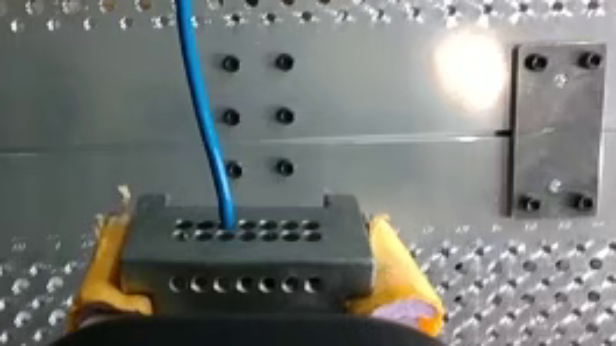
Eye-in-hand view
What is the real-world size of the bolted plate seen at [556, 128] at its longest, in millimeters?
99
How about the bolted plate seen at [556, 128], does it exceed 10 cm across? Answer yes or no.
No.
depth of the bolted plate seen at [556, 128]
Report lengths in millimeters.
399
